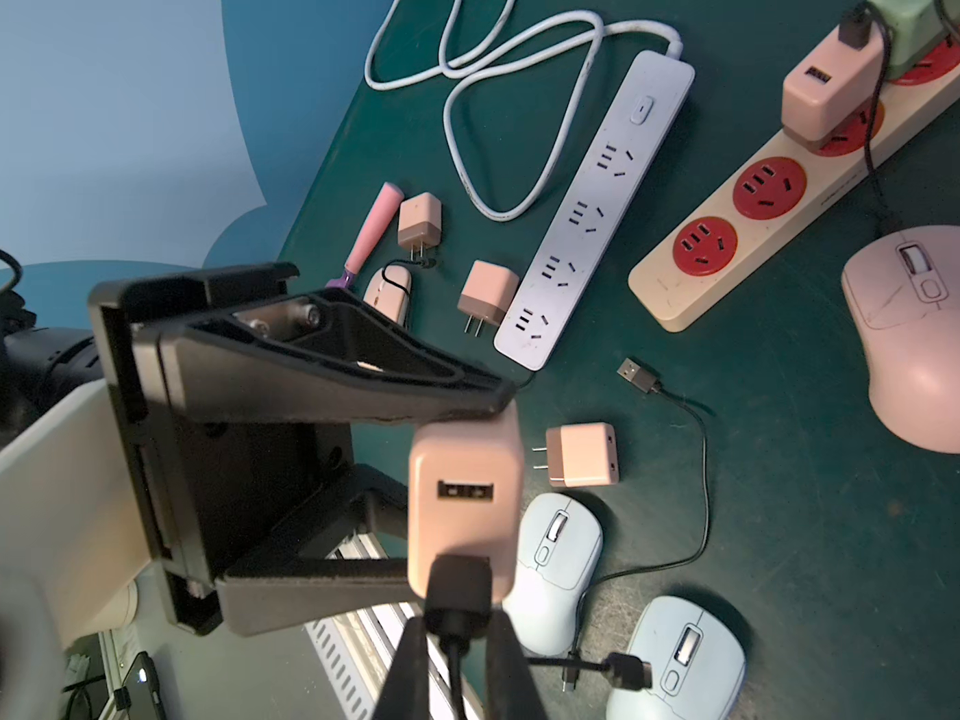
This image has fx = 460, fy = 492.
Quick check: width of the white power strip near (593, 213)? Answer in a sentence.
The estimated width of the white power strip near (593, 213) is 4.5 cm.
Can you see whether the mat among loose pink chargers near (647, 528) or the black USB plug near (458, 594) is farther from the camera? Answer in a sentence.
Out of the mat among loose pink chargers near (647, 528) and the black USB plug near (458, 594), the one further from the camera is the mat among loose pink chargers.
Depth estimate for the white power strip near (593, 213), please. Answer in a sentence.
As far as I can tell, the white power strip near (593, 213) is 34.1 cm from the camera.
